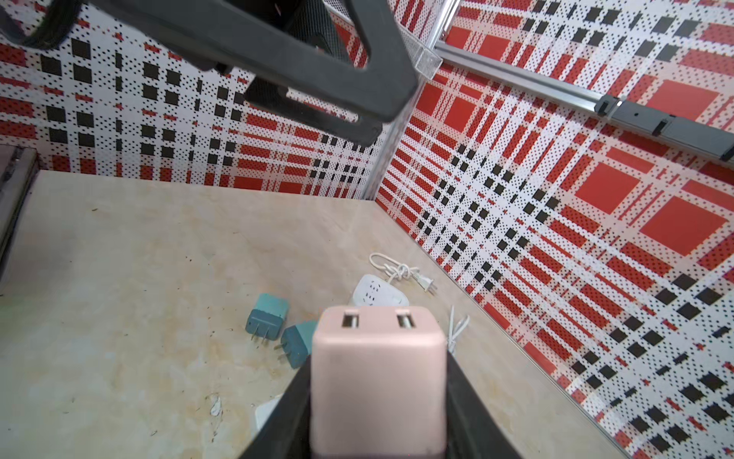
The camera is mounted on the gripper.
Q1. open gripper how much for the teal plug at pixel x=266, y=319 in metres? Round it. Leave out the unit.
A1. 0.04

